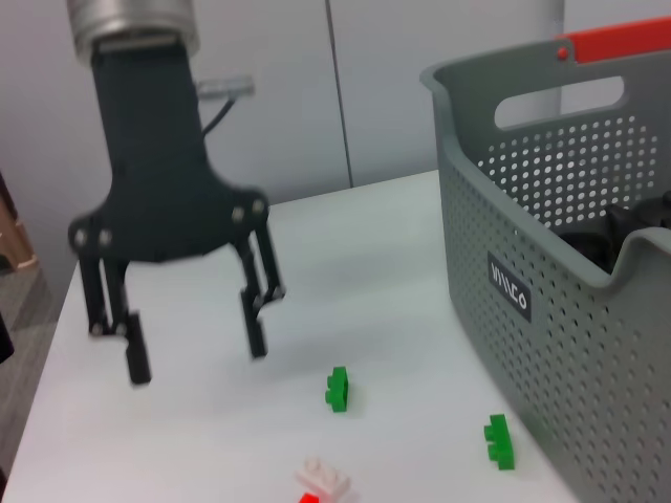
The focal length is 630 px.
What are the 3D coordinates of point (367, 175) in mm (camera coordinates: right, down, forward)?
(32, -100, 792)

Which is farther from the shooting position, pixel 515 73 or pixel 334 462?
pixel 515 73

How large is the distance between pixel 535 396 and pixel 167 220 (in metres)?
0.230

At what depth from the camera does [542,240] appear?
300mm

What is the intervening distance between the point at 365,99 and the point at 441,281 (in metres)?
0.281

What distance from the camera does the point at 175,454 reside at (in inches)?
17.01

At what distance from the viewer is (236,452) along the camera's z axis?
425 mm

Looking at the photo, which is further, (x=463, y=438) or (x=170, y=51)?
(x=463, y=438)

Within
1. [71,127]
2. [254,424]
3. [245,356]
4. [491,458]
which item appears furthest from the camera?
[71,127]

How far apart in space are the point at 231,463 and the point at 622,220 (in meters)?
0.364

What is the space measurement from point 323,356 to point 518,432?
16.0 centimetres

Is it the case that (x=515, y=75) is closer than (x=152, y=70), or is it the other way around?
(x=152, y=70)

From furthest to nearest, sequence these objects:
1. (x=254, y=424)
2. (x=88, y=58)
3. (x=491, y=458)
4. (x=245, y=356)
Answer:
(x=245, y=356) → (x=254, y=424) → (x=491, y=458) → (x=88, y=58)

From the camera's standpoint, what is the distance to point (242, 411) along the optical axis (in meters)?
0.459

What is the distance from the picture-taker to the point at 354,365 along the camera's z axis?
48.4cm

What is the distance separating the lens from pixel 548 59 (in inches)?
19.36

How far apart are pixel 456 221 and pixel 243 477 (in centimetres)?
22.2

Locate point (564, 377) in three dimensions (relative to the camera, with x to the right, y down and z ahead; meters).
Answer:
(0.113, 0.062, 0.325)

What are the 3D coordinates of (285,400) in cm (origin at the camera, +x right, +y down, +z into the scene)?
(-4.1, 10.6, 46.1)

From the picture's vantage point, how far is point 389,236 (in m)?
0.648

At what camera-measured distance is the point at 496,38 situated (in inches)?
29.30

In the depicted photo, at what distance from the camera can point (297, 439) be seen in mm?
427

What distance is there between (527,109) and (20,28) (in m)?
0.579
